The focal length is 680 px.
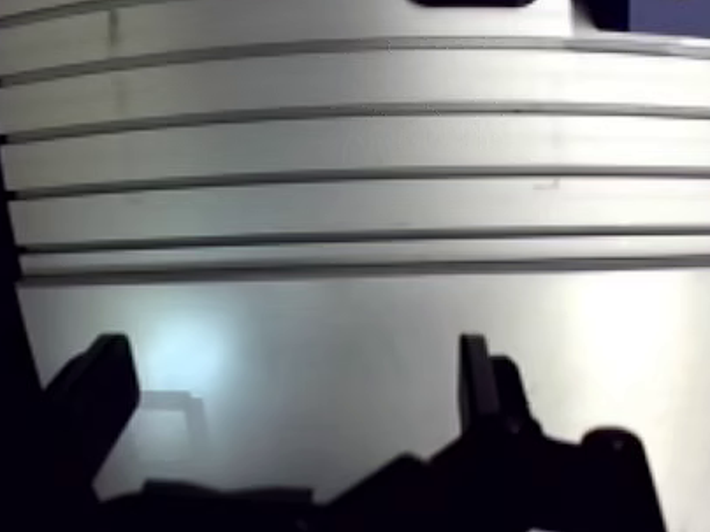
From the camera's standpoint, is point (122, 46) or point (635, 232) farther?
point (635, 232)

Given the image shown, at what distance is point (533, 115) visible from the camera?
49.4 cm

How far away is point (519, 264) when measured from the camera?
53.6cm

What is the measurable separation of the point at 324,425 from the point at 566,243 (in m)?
0.262

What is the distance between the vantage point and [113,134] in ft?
1.684

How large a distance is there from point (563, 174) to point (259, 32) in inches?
10.22

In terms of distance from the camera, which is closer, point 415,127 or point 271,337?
point 415,127

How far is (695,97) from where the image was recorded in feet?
1.570

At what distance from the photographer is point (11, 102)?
0.506 m

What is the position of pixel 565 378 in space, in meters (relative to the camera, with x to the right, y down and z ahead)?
(0.182, 0.098, 0.561)

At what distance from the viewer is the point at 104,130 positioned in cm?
51.7

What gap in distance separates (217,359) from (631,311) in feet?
1.167

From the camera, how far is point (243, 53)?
0.492 meters

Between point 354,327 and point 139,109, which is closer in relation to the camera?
point 139,109

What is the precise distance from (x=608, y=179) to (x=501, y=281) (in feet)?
0.394

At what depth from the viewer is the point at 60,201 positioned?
0.535 meters

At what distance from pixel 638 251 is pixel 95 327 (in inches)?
18.50

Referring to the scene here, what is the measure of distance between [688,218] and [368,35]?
30.1 centimetres

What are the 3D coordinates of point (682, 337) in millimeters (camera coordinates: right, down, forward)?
(289, 64, 544)

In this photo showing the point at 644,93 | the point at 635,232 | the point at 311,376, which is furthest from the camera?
the point at 311,376

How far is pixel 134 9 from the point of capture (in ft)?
1.567

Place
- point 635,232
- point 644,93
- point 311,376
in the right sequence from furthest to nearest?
point 311,376 → point 635,232 → point 644,93

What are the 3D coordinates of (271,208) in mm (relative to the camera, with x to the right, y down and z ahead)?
(-66, -46, 529)
